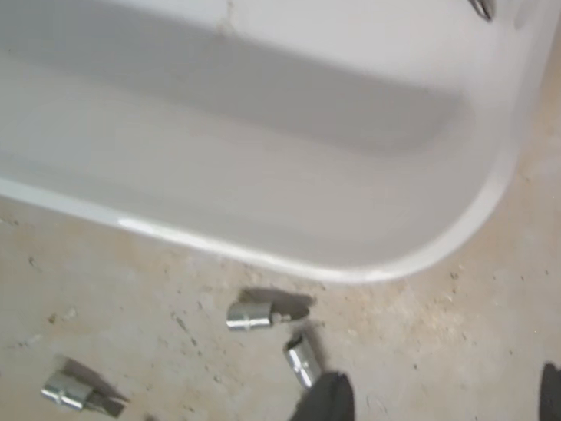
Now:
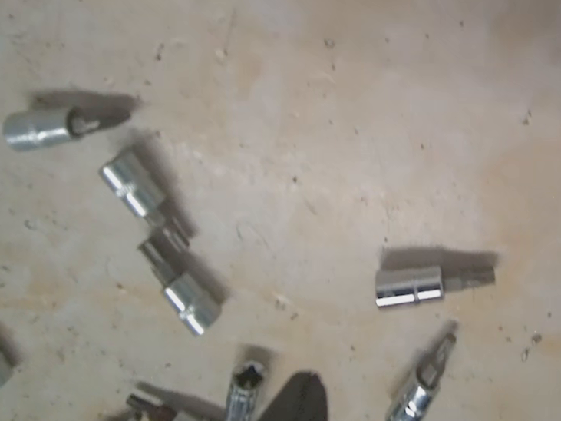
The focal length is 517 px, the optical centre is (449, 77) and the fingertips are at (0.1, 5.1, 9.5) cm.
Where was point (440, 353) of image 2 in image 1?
out of view
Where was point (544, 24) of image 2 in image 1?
out of view
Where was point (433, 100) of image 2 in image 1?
[522, 321]
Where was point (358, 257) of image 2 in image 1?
out of view
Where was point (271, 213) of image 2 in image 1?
[393, 390]
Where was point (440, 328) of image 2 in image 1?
out of view
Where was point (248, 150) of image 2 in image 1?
[385, 343]
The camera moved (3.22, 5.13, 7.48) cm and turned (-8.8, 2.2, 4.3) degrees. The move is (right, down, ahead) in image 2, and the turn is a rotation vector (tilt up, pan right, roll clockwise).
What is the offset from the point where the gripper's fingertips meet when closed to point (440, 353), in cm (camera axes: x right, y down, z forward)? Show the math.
Match in image 1: out of view, so can't triangulate
Depth ~ 17.3 cm
Right of the camera ~ -0.3 cm
Down from the camera ~ 8.6 cm
From the fingertips = (right, down, depth) - fingertips = (-0.3, 8.6, 17.3) - (0.1, 5.1, 9.5) = (-0.4, 3.5, 7.8) cm
Would closing now pinch that exact spot? no
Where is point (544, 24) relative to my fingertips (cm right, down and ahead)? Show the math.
Match in image 1: out of view, so can't triangulate
Depth ~ 14.3 cm
Right of the camera = (x - centre x) * depth / focal length = (544 - 449) * 14.3 / 517 = 2.6 cm
Down from the camera = (y - centre y) * depth / focal length = (24 - 77) * 14.3 / 517 = -1.5 cm
From the fingertips = (right, down, depth) - fingertips = (2.6, -1.5, 14.3) - (0.1, 5.1, 9.5) = (2.5, -6.6, 4.8) cm
Would closing now pinch that exact spot? no
